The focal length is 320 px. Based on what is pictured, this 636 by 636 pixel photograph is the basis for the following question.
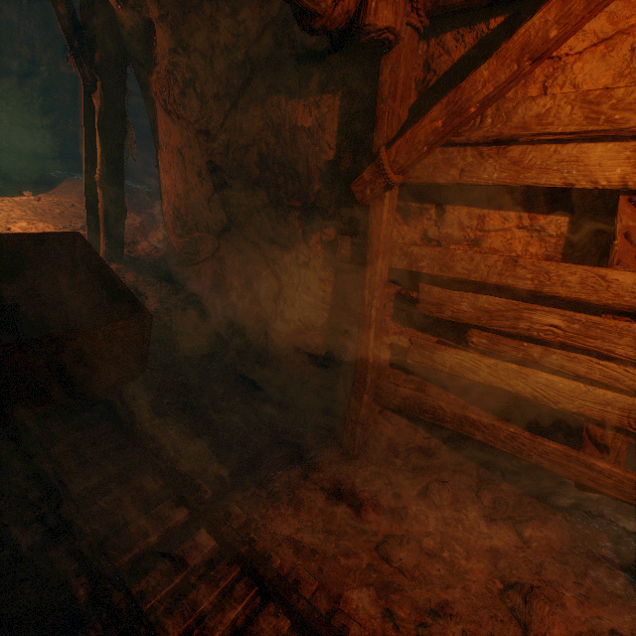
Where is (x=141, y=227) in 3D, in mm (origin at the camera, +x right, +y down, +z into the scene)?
(-3848, -1984, 6938)

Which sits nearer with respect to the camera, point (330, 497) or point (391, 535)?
point (391, 535)

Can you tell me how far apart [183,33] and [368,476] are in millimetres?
5134

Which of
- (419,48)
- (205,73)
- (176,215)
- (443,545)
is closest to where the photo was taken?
(419,48)

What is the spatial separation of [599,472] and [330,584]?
212cm

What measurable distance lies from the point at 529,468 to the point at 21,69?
1166 cm

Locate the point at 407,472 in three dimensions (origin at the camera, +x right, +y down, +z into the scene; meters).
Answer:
(0.91, 1.56, 3.21)

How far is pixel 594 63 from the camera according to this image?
198 centimetres

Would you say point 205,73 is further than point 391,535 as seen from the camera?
Yes

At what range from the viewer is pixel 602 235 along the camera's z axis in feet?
7.43

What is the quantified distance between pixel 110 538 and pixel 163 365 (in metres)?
2.05

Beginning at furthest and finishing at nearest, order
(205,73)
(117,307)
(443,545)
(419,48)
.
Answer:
(205,73)
(117,307)
(443,545)
(419,48)

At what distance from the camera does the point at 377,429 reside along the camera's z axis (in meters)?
3.30

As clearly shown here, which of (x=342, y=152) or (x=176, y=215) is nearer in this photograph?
(x=342, y=152)

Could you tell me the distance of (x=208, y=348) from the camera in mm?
4660

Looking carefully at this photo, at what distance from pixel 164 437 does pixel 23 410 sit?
4.12 feet

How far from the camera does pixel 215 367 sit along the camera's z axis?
14.3 ft

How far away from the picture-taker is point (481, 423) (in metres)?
2.68

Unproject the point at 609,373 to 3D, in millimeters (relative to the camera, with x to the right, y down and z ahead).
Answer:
(1942, 367, 2117)

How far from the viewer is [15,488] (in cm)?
264

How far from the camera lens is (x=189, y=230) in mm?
4973

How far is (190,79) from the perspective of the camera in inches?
148

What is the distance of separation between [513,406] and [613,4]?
115 inches
